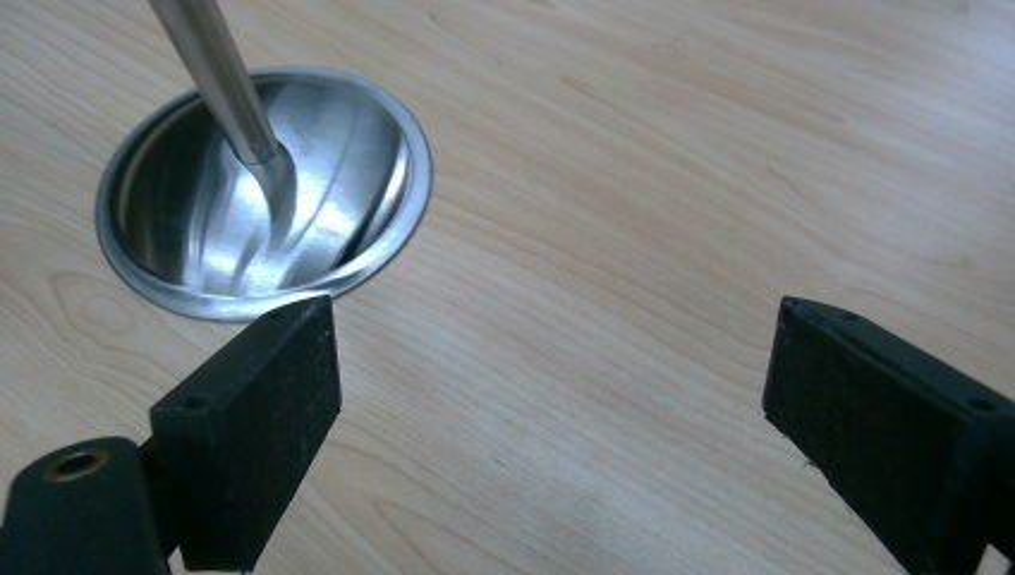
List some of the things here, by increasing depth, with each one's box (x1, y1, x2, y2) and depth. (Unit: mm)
- metal spoon: [151, 0, 383, 295]; 219 mm
- metal bowl: [96, 67, 433, 321]; 225 mm

